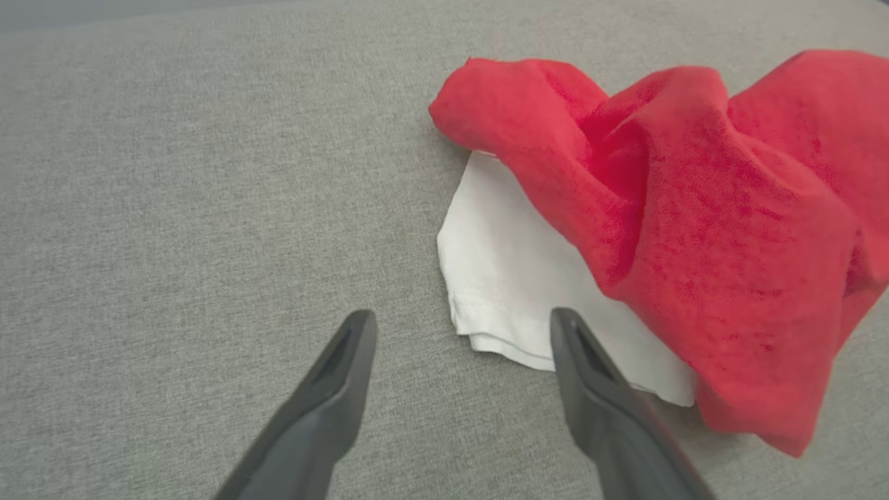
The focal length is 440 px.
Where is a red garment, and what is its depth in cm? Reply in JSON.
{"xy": [710, 218], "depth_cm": 13.4}
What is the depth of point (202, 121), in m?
0.232
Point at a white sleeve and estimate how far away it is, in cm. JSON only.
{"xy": [503, 273], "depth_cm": 20.7}
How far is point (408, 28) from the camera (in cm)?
29.4
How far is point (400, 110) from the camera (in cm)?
24.9
